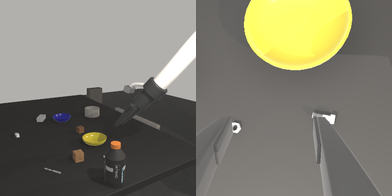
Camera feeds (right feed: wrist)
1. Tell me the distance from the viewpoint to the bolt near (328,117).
24.1 centimeters.
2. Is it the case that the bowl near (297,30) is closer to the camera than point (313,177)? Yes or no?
No.
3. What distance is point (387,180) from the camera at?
22.6 centimeters.
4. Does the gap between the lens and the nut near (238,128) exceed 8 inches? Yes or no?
Yes.
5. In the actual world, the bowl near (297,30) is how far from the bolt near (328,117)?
10.2 centimeters.
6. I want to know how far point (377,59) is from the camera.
25.7 centimeters.
